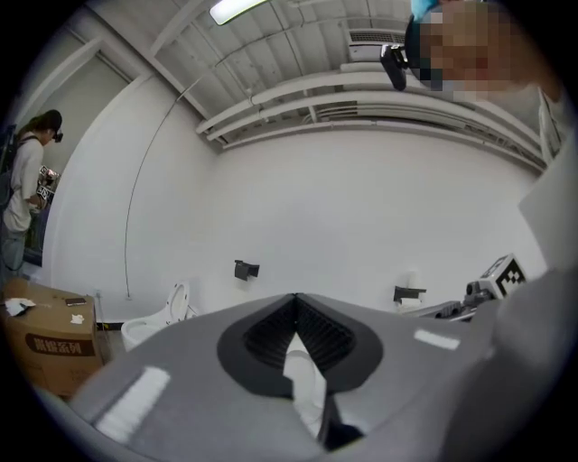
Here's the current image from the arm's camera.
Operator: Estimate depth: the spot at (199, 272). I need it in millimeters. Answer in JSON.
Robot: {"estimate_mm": 1238}
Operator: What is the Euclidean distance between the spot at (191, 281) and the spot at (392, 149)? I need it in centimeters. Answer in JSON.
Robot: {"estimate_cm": 234.5}
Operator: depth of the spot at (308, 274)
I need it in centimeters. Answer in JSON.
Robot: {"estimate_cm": 88.5}
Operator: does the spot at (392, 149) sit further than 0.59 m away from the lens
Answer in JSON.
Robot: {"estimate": true}
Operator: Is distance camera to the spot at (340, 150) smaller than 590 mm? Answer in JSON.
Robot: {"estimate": false}
